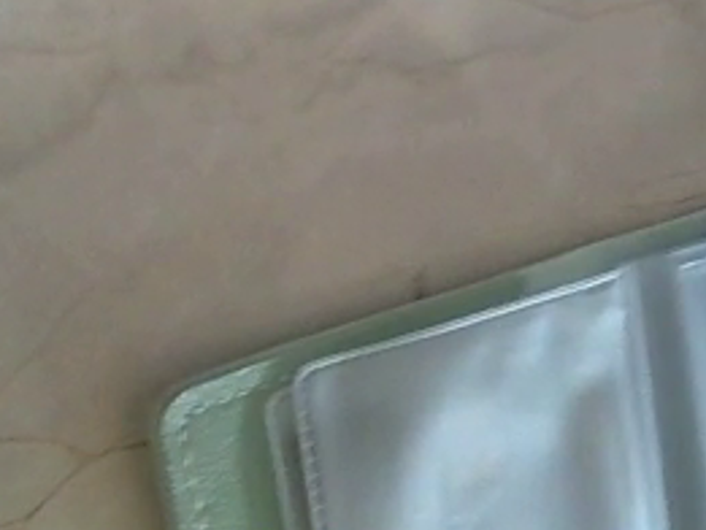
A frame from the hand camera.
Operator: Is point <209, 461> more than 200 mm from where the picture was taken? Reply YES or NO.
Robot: NO.
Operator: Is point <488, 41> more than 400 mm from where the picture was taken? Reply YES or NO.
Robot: NO.
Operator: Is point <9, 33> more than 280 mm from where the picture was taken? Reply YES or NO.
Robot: NO.
